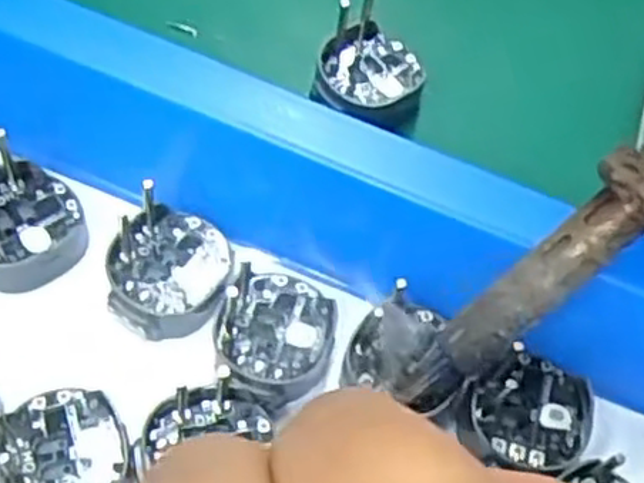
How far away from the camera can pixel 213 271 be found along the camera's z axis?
0.206m

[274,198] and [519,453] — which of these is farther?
[274,198]

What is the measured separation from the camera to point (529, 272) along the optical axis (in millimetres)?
182

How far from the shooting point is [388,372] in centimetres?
19.9

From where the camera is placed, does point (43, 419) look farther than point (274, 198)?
No

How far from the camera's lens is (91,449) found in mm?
186

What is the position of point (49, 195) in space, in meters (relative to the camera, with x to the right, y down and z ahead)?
(-0.062, -0.010, 0.210)

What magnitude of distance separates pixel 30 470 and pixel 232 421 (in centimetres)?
4.1

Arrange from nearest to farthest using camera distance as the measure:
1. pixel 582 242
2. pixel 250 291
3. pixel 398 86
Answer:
pixel 582 242 → pixel 250 291 → pixel 398 86

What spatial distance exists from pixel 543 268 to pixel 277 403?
0.199 feet

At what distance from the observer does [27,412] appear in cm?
18.8

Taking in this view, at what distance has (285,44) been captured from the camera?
0.825 feet

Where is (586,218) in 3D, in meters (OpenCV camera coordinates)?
(0.050, -0.004, 0.181)

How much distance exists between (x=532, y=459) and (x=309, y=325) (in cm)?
5.4

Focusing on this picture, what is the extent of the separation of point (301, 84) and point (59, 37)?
63 mm

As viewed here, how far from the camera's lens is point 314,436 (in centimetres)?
11.4

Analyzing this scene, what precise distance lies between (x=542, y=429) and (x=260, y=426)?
60mm

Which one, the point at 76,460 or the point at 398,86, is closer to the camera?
the point at 76,460

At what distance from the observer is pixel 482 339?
18.5 cm

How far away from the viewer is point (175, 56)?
0.676ft

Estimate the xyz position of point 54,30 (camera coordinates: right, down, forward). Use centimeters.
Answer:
(-5.9, -4.6, 20.6)

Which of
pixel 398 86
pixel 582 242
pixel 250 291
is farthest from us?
pixel 398 86
